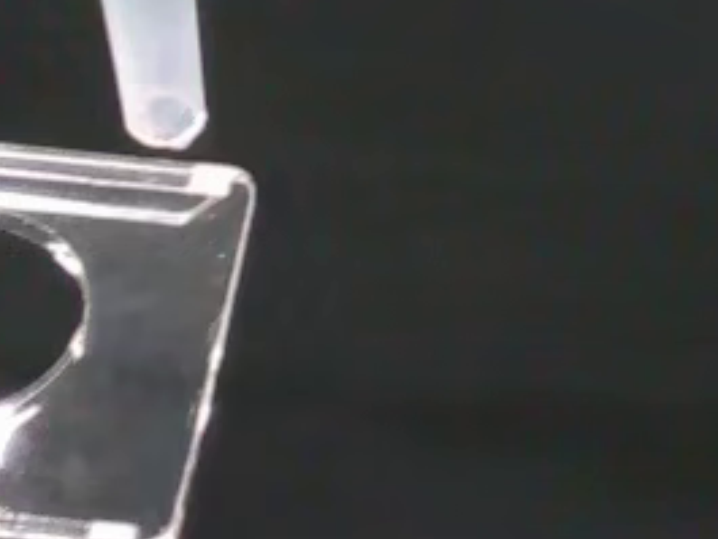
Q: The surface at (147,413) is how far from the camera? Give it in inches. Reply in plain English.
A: Looking through the camera, the surface at (147,413) is about 8.9 inches away.
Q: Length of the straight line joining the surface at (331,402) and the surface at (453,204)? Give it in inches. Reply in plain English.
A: The distance separating the surface at (331,402) and the surface at (453,204) is roughly 3.8 inches.
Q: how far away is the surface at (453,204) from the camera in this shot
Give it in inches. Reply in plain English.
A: The camera sees the surface at (453,204) at a depth of 21.4 inches.
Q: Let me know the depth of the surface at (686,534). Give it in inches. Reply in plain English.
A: The z-distance from the camera to the surface at (686,534) is 17.7 inches.
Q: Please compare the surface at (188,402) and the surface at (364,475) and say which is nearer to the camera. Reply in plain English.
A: Looking at the surface at (188,402) and the surface at (364,475), what sits nearer the lens is the surface at (188,402).
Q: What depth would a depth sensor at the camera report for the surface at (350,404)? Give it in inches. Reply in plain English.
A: The surface at (350,404) lies at roughly 18.8 inches from the camera.
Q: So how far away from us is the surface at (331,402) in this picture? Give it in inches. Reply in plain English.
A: The z-distance from the camera to the surface at (331,402) is 18.8 inches.
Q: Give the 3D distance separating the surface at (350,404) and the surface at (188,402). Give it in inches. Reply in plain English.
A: Between the surface at (350,404) and the surface at (188,402), the distance is 9.9 inches.
